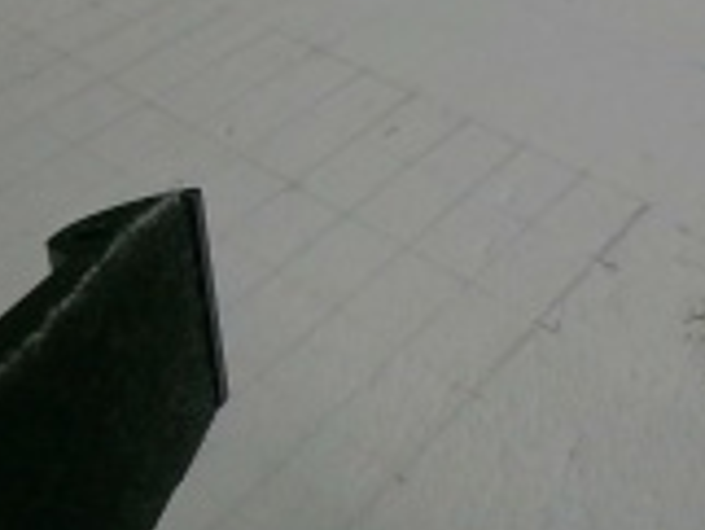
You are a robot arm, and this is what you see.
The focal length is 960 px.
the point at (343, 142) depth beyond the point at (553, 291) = 0.05 metres
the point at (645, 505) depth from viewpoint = 0.18 metres
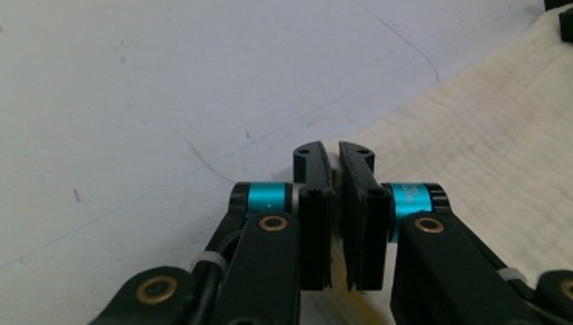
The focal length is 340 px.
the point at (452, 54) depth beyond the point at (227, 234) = 0.13 metres
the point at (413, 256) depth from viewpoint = 0.06 metres
